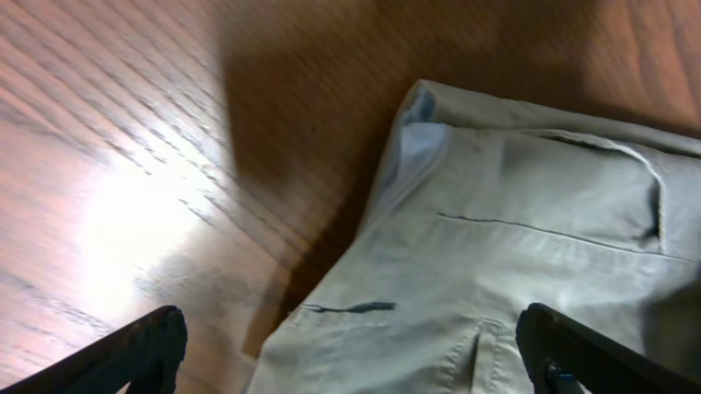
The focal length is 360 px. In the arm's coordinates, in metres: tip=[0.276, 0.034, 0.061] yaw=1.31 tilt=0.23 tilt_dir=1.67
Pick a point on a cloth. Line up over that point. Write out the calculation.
Cloth: pixel (533, 207)
Spot straight below the gripper: (315, 212)
Gap right in the picture ≈ 0.110 m
Gap up in the picture ≈ -0.003 m
Picture right, in the arm's axes = (cos(yaw), sin(yaw)) = (cos(1.31), sin(1.31)) = (0.258, 0.966)
Picture up, in the arm's axes = (-sin(yaw), cos(yaw)) = (-0.966, 0.258)
Move = gap right × picture right + gap up × picture up = 0.110 × (0.258, 0.966) + (-0.003) × (-0.966, 0.258) = (0.031, 0.105) m
Target = tip + move = (0.276, 0.034) + (0.031, 0.105) = (0.307, 0.139) m
Distance to move = √(0.031² + 0.105²) = 0.109 m
Lined up already (within 0.02 m)? 0.109 ≥ 0.02, so no
